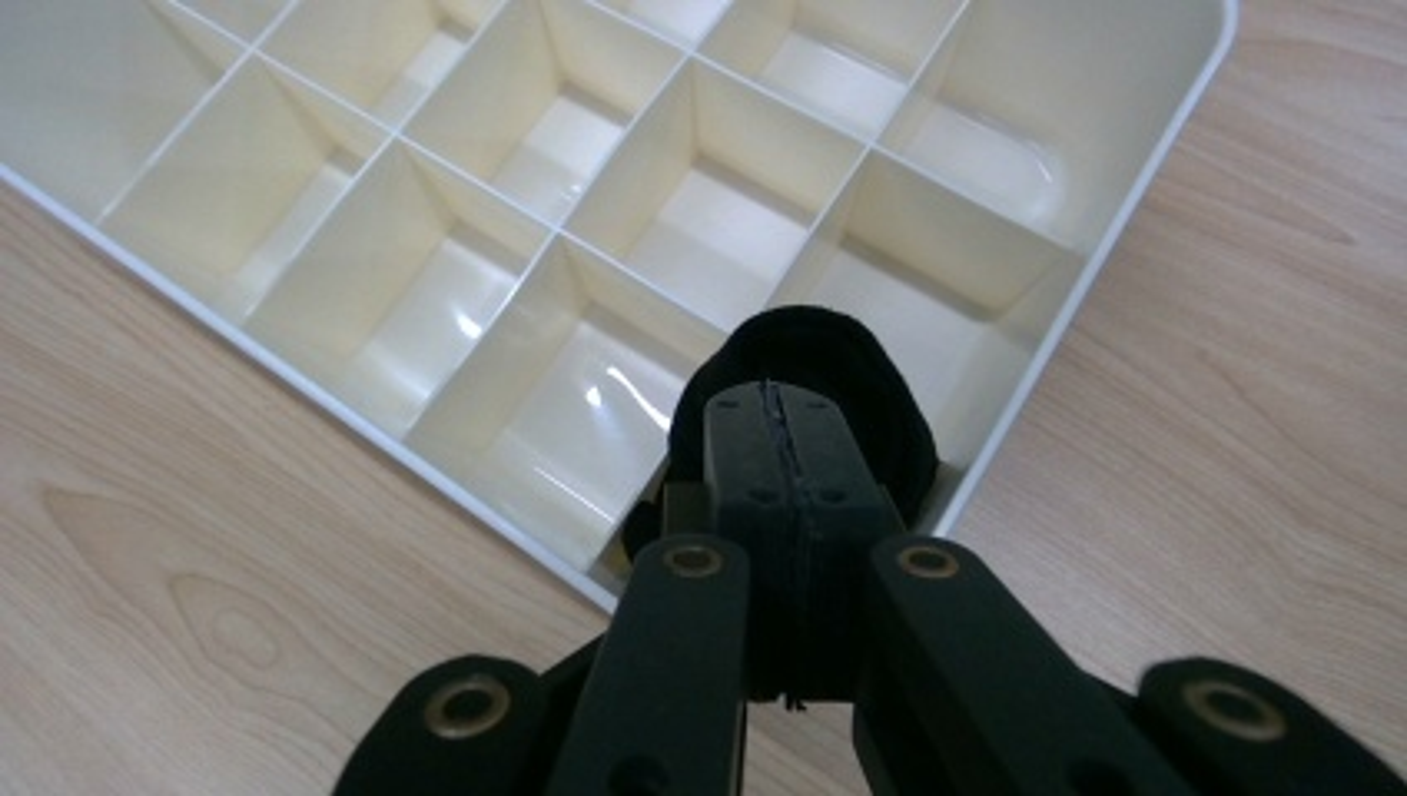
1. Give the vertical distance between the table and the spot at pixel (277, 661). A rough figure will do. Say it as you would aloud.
Zero centimetres.
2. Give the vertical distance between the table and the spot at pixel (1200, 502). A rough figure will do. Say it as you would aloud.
Zero centimetres.
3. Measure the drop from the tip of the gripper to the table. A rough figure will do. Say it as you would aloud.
Eleven centimetres.
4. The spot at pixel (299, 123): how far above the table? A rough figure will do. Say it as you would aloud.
Two centimetres.
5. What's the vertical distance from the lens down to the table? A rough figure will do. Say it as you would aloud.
Twenty-two centimetres.
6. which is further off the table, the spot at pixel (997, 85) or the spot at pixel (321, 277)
The spot at pixel (321, 277).
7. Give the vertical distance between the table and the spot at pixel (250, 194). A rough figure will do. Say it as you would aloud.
Two centimetres.
